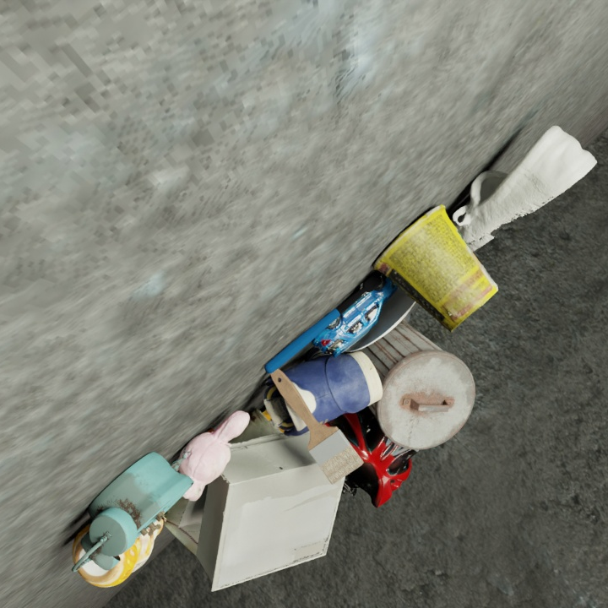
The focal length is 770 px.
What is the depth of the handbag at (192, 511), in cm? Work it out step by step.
Edges: (264, 415), (176, 538)
True size ≈ 21.2 cm
Size in the image = √((264 − 176)² + (538 − 415)²) = 151 px
Depth = focal length × true size ÷ size in the image = 770 × 21.2 ÷ 151 = 108.1 cm
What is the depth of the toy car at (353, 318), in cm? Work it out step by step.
Edges: (389, 279), (318, 353)
True size ≈ 11.7 cm
Size in the image = √((389 − 318)² + (353 − 279)²) = 103 px
Depth = focal length × true size ÷ size in the image = 770 × 11.7 ÷ 103 = 87.5 cm
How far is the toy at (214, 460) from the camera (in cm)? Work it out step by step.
Edges: (246, 412), (184, 498)
True size ≈ 11.4 cm
Size in the image = √((246 − 184)² + (498 − 412)²) = 106 px
Depth = focal length × true size ÷ size in the image = 770 × 11.4 ÷ 106 = 82.8 cm
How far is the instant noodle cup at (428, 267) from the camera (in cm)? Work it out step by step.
Edges: (403, 230), (474, 312)
True size ≈ 11.3 cm
Size in the image = √((474 − 403)² + (312 − 230)²) = 108 px
Depth = focal length × true size ÷ size in the image = 770 × 11.3 ÷ 108 = 80.6 cm
